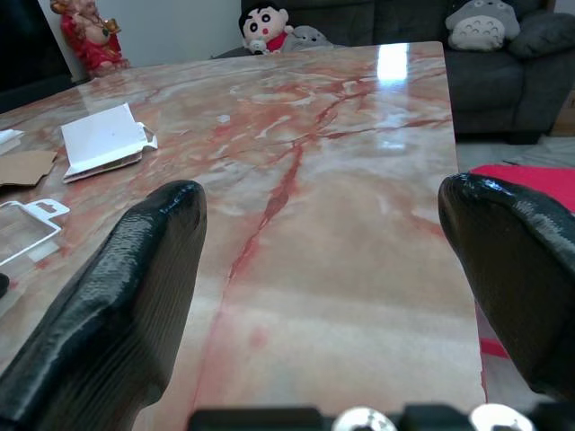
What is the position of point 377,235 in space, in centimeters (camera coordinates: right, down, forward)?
(6.3, 1.7, 24.8)

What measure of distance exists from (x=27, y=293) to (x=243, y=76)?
579 millimetres

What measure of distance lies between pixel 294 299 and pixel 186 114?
0.424 meters

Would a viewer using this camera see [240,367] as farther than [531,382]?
Yes

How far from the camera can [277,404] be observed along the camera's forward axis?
16.0cm

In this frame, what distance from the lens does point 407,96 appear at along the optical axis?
1.581ft

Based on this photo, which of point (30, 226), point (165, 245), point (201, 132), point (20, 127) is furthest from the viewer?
point (20, 127)

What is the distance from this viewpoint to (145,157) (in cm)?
42.5

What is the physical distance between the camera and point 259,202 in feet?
0.994

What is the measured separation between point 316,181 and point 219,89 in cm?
41.4

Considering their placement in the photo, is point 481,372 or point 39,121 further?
point 39,121

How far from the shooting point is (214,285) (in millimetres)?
228

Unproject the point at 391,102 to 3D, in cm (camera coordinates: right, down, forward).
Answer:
(13.7, -14.0, 47.0)

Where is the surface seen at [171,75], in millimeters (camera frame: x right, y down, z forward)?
(-262, -313, 844)

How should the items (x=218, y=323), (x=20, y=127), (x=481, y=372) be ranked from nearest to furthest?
(x=481, y=372) < (x=218, y=323) < (x=20, y=127)

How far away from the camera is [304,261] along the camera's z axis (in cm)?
23.6

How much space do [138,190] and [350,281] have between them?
234mm

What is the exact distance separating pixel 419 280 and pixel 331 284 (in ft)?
0.165

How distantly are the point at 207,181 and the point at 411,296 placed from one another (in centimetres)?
21.9

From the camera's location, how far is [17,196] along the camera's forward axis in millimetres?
389

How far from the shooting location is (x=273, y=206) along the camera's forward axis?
29.6 centimetres

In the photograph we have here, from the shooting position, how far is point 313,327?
191mm
